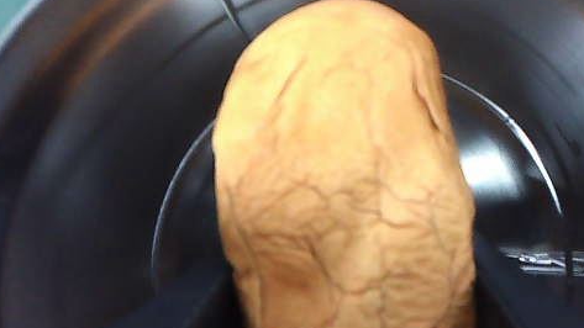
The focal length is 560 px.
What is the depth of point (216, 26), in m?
0.13
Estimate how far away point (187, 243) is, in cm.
15.9
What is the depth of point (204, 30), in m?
0.13
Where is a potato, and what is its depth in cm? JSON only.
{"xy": [341, 209], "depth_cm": 8.2}
